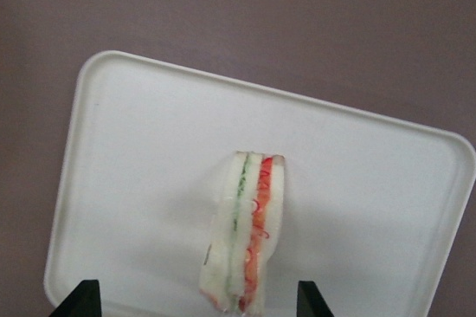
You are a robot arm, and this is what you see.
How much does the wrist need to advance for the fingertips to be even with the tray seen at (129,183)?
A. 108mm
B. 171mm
B
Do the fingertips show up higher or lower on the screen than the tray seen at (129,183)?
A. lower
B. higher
A
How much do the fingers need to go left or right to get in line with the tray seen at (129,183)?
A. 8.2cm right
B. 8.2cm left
B
